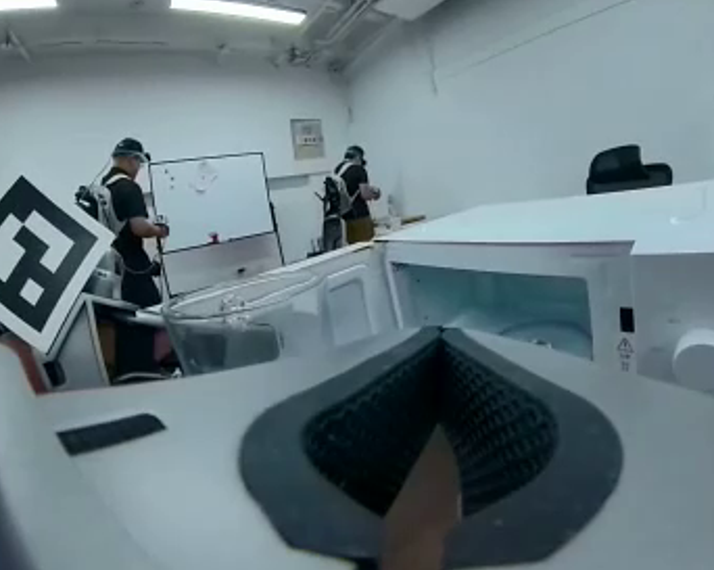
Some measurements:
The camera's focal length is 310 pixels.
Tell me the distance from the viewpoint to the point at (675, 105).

1.09 metres

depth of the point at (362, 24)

3.11 metres

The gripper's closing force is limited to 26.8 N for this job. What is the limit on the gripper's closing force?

The closing force is limited to 26.8 N.

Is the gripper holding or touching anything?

A pointed, brownish piece is between the dark textured finger pads, but I can't tell what it is or whether it is gripped.

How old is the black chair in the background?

I can't tell the chair's age from this photo.

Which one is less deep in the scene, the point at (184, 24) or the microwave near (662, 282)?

the microwave near (662, 282)

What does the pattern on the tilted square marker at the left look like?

It has a blocky black and white pattern, like a printed tracking tag.

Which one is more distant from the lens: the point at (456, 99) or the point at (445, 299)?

the point at (456, 99)

